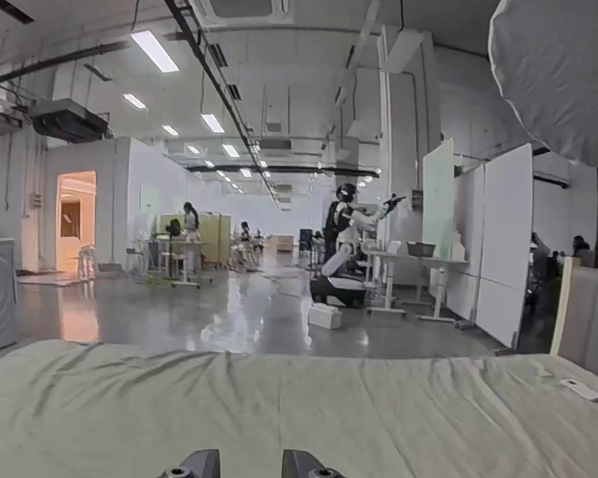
Along the optical axis, pixel x=205, y=131 is offset behind pixel x=22, y=179 by 7.6 feet.
